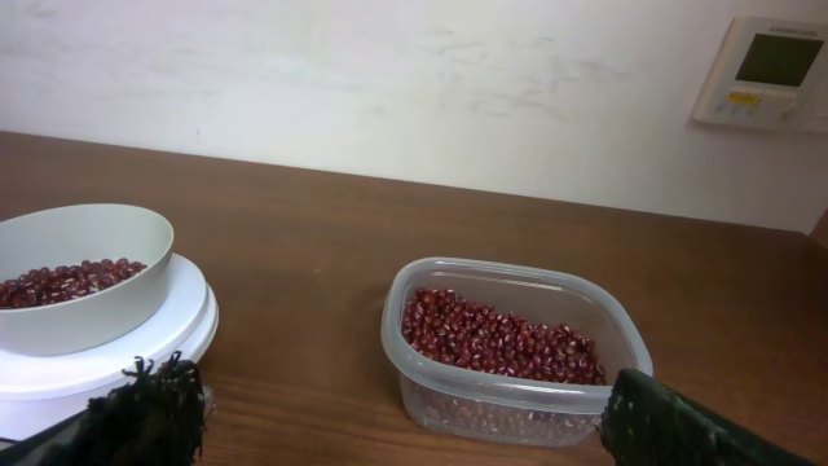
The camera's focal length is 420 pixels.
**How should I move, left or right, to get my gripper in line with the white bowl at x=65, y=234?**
left

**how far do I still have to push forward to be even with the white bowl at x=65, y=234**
around 20.2 cm

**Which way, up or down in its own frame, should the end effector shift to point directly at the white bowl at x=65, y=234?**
down

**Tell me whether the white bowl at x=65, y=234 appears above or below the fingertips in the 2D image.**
above

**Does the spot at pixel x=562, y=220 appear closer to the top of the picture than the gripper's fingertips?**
yes

